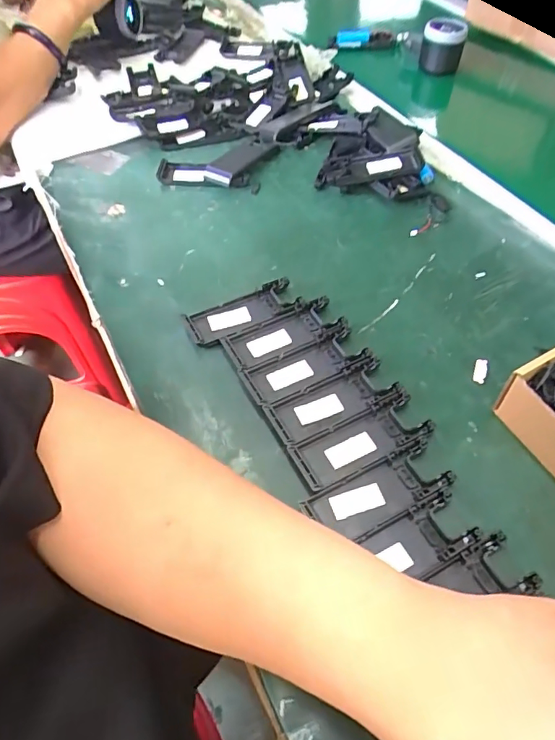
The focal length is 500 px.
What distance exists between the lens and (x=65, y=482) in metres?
0.277

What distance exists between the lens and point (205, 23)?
737mm

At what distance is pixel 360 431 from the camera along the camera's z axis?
366 millimetres

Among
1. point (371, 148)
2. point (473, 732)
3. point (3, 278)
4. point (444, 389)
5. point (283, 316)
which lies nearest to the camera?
point (473, 732)

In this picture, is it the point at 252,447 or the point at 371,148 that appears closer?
the point at 252,447

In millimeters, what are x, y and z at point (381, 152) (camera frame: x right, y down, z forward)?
(111, -233, 535)

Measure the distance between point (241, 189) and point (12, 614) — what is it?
1.488ft

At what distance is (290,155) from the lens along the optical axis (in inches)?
22.86

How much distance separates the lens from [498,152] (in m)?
0.786

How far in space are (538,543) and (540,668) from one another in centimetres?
13.6

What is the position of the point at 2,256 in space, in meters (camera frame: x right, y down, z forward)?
(-0.438, -0.180, 0.800)

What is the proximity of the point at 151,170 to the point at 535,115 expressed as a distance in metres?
0.562

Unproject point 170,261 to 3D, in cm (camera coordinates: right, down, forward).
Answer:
(-10.3, -10.3, 47.9)

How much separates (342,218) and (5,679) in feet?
1.492

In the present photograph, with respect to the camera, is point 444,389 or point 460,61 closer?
point 444,389

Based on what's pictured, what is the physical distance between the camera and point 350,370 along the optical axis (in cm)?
39.5

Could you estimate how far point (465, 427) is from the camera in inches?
14.51

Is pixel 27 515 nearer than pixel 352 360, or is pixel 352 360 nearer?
pixel 27 515

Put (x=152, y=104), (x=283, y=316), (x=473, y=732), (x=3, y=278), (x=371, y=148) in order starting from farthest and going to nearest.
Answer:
(x=3, y=278)
(x=152, y=104)
(x=371, y=148)
(x=283, y=316)
(x=473, y=732)

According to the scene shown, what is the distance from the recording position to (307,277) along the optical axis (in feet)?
1.515

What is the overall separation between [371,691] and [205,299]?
1.068 ft

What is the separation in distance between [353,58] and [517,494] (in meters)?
0.630

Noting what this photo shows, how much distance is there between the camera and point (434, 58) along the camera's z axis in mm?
649
